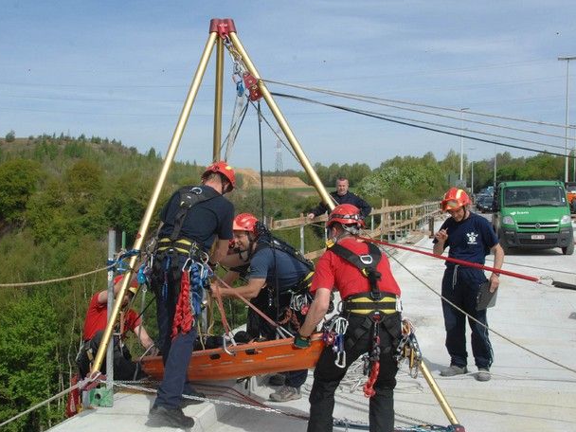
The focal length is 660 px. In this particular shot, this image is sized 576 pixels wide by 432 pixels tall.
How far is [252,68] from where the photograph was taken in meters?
6.43

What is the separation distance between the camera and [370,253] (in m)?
4.48

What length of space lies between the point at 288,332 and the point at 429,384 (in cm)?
133

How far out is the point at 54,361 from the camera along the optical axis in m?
26.3

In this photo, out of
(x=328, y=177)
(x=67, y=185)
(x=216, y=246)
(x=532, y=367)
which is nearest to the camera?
(x=216, y=246)

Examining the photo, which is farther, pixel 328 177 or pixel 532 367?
pixel 328 177

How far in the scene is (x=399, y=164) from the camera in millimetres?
72142

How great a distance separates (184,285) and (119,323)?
121 centimetres

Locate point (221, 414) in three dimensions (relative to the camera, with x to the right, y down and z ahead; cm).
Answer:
(-55, 163, 537)

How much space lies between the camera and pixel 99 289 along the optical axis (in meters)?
29.2

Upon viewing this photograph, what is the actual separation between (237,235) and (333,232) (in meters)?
1.45

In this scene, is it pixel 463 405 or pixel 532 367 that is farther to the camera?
pixel 532 367

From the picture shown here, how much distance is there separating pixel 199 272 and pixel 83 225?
62100 millimetres

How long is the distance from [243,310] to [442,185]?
46.9m

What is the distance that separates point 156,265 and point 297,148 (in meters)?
2.06

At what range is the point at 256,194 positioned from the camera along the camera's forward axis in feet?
107

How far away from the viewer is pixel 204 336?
6085 millimetres

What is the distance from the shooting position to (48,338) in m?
25.8

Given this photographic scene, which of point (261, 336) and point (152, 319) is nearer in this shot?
point (261, 336)

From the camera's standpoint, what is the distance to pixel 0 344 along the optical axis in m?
24.8

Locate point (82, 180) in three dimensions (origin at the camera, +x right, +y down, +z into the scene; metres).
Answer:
(-22.66, -3.92, 71.93)

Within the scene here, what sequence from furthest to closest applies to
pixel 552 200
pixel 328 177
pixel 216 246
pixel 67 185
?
pixel 67 185, pixel 328 177, pixel 552 200, pixel 216 246

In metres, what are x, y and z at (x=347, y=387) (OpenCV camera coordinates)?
(0.56, 1.61, 6.15)
